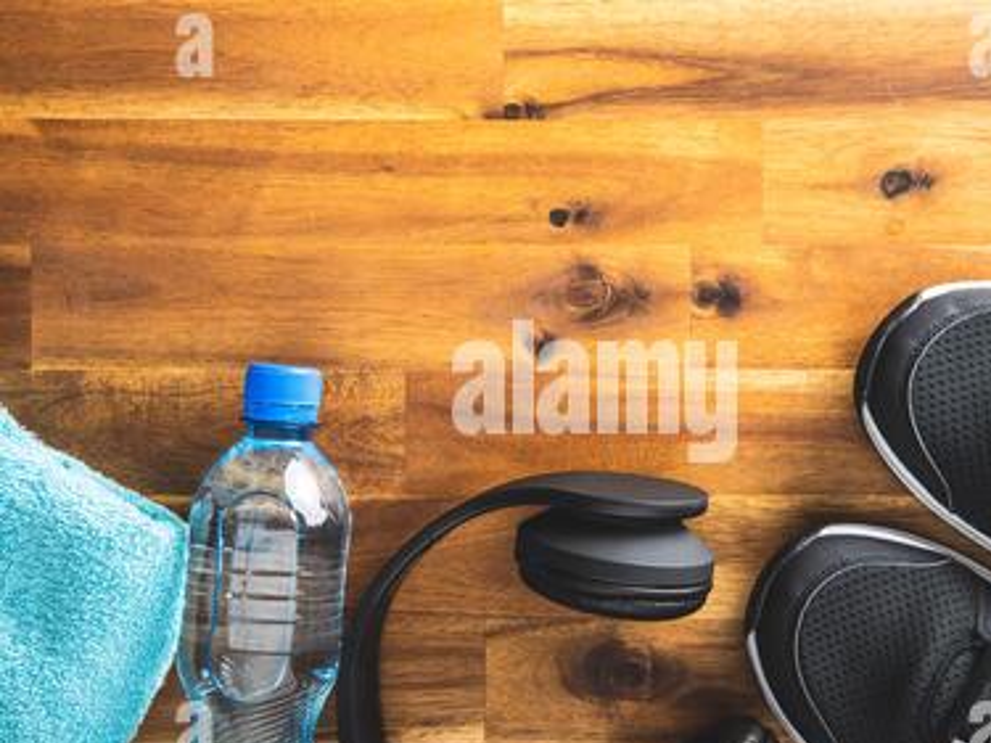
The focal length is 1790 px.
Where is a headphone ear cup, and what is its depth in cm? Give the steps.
Position in the image: (614, 564)
Edge pixels: (516, 551), (712, 580)
Span in the image = √((712 - 516)² + (580 - 551)²) = 198 px
True span ≈ 7.4 cm
Distance from the camera = focal length × true span / span in the image = 1790 × 7.4 / 198 = 66.9 cm
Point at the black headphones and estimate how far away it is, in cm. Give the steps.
Position in the image: (582, 575)
Edge pixels: (355, 612), (704, 601)
Span in the image = √((704 - 355)² + (612 - 601)²) = 349 px
True span ≈ 13.1 cm
Distance from the camera = focal length × true span / span in the image = 1790 × 13.1 / 349 = 67.2 cm
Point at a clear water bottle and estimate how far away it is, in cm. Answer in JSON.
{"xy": [262, 593], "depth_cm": 75.5}
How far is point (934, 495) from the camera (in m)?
0.758
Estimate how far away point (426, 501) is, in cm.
76.4
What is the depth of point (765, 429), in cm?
76.4
